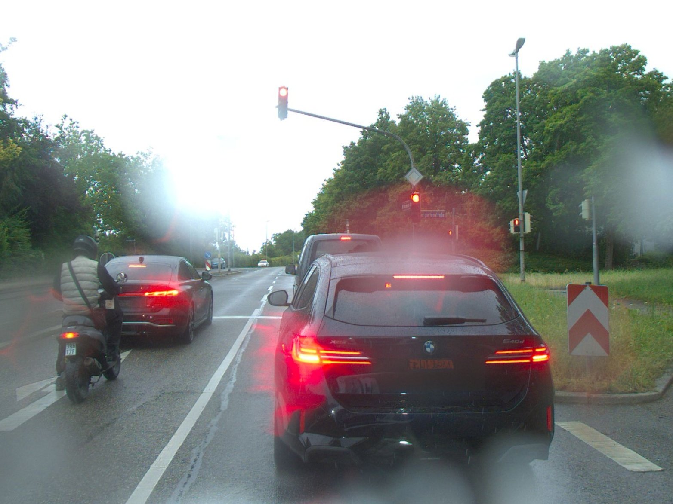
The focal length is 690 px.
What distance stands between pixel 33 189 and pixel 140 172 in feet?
135

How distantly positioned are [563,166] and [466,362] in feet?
165

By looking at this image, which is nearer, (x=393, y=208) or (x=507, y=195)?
(x=507, y=195)

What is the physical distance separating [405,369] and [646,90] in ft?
144

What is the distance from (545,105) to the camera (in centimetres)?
4880

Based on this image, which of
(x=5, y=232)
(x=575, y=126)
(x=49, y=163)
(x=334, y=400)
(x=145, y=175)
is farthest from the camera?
(x=145, y=175)

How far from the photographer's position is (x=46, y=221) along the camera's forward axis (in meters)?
40.1

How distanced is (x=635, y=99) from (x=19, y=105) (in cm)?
3831

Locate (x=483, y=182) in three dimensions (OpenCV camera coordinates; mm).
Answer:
(10356, -4688, 49224)

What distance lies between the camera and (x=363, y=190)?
67.3 meters

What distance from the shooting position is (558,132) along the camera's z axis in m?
44.7

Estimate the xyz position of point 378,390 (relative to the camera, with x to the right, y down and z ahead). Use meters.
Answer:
(0.25, 0.79, 4.16)

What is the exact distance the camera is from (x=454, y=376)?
13.7 ft

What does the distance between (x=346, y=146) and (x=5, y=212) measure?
42.0 m

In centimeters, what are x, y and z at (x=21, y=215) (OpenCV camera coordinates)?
(-1793, -198, 3916)

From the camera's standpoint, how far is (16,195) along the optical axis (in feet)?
117

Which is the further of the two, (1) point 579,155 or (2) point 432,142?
(2) point 432,142

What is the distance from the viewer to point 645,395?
7.21 meters

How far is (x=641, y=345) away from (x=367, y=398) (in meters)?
6.19

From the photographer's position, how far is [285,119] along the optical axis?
756 inches

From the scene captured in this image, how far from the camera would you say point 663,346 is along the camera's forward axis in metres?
8.99

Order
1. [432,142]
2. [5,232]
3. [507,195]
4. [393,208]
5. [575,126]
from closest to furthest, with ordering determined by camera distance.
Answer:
[5,232] → [575,126] → [507,195] → [393,208] → [432,142]
